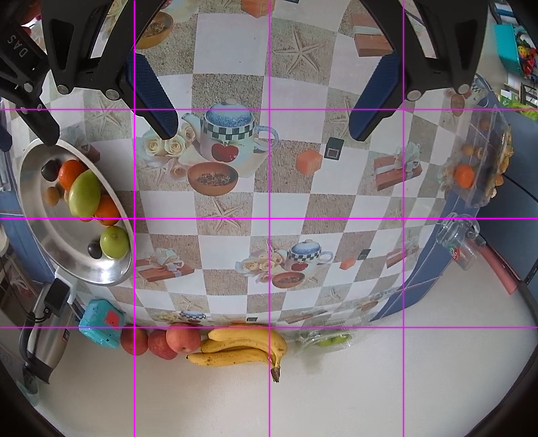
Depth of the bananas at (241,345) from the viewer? roughly 14.8 in
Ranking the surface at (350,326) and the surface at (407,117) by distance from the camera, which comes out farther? the surface at (350,326)
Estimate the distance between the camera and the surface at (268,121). roughly 7.4 in
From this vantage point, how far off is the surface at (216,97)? roughly 6.7 in
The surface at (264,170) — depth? roughly 8.4 in
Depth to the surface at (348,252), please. roughly 11.8 in
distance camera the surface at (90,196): roughly 5.9 in
